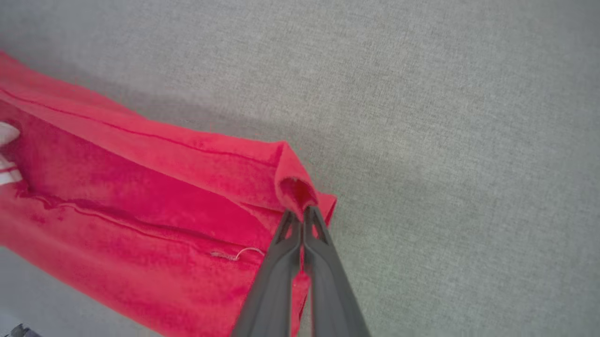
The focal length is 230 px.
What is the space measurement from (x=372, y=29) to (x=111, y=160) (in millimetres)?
237

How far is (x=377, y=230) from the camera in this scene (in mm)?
163

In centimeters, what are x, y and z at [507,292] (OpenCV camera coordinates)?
(14.3, 8.6, 15.1)

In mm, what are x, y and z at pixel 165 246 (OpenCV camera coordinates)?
(-98, 59, 168)

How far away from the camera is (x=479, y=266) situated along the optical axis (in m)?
0.155

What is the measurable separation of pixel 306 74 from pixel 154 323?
0.224 meters

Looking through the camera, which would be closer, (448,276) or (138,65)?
(448,276)

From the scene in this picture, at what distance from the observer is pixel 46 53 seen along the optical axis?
218 mm

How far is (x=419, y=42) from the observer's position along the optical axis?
0.600 ft

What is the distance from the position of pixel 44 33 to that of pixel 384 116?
1.143 feet

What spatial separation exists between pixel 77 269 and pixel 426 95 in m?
0.308

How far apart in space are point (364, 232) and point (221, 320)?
0.120 metres

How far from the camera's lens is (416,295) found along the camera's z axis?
6.14 inches

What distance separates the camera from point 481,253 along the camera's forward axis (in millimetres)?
156

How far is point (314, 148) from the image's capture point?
0.567 ft

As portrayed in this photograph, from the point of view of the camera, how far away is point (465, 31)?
0.184 m

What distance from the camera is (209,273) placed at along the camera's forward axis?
16.3cm

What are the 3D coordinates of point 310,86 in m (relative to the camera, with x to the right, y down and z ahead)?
(0.009, -0.063, 0.180)

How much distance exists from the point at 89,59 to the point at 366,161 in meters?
0.265
